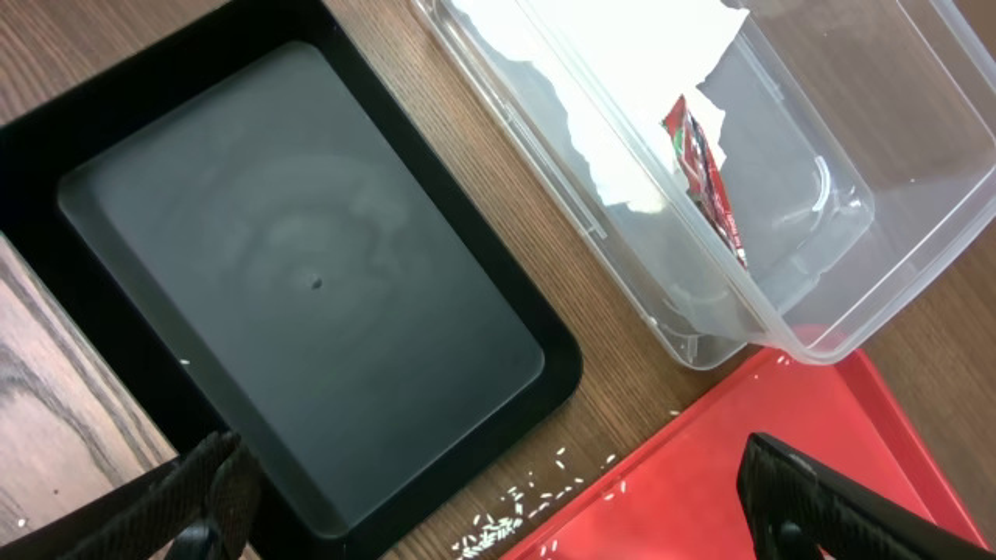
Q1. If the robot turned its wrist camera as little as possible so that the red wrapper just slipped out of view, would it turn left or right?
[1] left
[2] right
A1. 1

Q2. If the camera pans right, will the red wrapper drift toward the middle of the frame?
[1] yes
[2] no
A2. 1

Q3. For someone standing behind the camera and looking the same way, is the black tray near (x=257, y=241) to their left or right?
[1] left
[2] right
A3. 1

